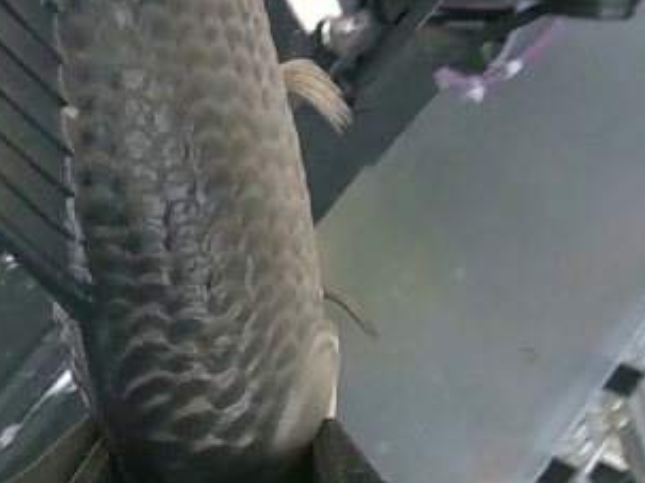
- Please compare pixel x=348, y=362 and pixel x=643, y=386 and say which is nearer to the camera. Answer in a sentence.
- It looks like pixel x=348, y=362 is nearer.
- am i right that pixel x=424, y=201 is further from camera than pixel x=552, y=260
(yes/no)
- No.
- Tell me the distance from the camera to pixel x=352, y=303. Give it in centimeters. No need to be exact. Tell me briefly.
- About 49 centimetres.
- Which one's further back, pixel x=618, y=298 or pixel x=371, y=262? Answer in a sentence.
- Pixel x=618, y=298 is further.
- Distance, pixel x=348, y=362 to pixel x=552, y=260? Give it in centimeters. No need to be exact. Tell me briefly.
- About 21 centimetres.
